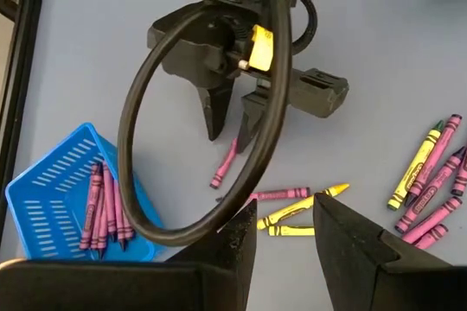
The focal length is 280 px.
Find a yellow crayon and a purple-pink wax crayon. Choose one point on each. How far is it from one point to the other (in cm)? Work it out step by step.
Yellow crayon: at (400, 193), depth ≈ 23.6 cm
Purple-pink wax crayon: at (435, 218), depth ≈ 22.6 cm
Offset in the image plane ≈ 3.1 cm
Depth offset = 23.6 - 22.6 = 1.0 cm
Total distance = √(offset in the image plane² + depth offset²) = √(3.1² + 1.0²) = 3.3 cm
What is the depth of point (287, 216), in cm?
25.7
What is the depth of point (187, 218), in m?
0.29
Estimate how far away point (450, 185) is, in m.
0.23
